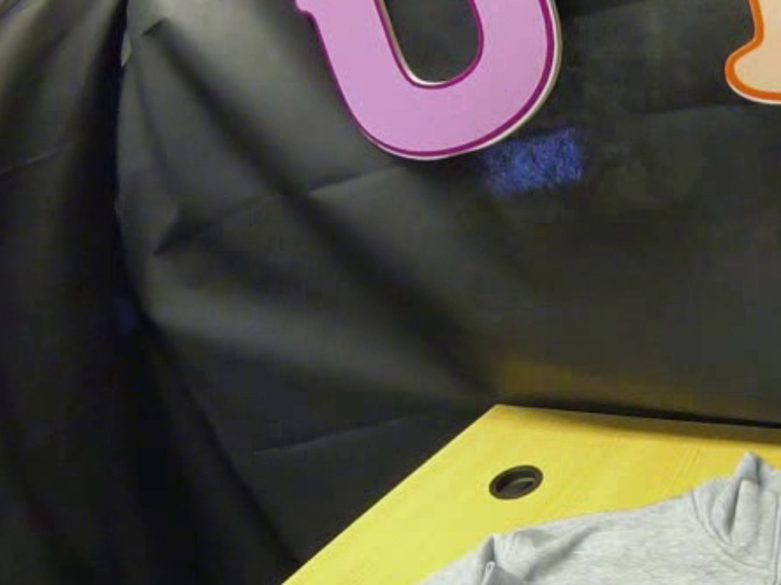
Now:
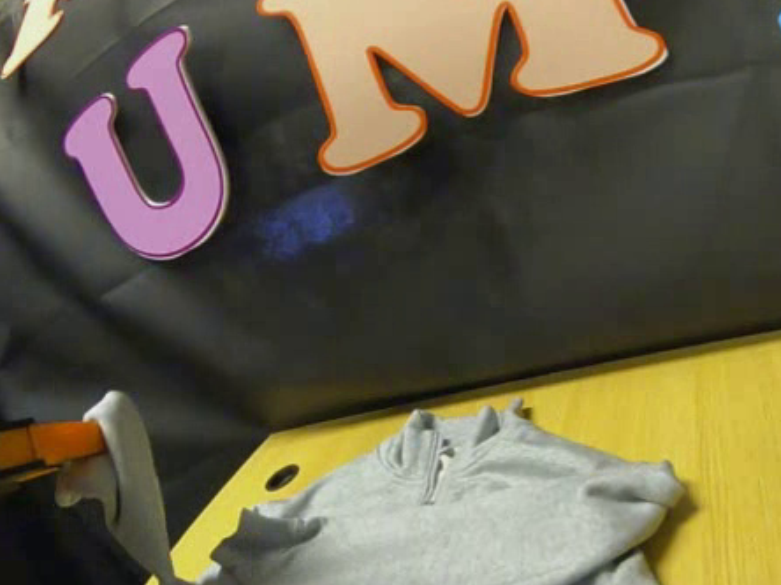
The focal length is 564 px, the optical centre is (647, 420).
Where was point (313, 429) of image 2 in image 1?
[558, 419]
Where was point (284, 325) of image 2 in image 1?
[580, 287]
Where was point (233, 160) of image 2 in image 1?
[570, 39]
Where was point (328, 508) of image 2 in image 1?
[603, 569]
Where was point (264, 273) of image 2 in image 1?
[568, 207]
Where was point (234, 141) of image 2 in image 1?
[574, 15]
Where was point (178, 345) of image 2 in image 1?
[405, 275]
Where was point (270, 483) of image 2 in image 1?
[497, 484]
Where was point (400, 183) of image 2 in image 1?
out of view
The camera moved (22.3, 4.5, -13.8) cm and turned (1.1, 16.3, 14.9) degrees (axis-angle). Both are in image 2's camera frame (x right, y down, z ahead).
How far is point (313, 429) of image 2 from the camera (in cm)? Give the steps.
Same point in image 1: (558, 419)
Lens distortion: too large to triangulate
Depth by eye ≈ 73.4 cm
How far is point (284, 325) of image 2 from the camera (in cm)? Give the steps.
Same point in image 1: (580, 287)
Lens distortion: too large to triangulate
Depth by eye ≈ 57.9 cm
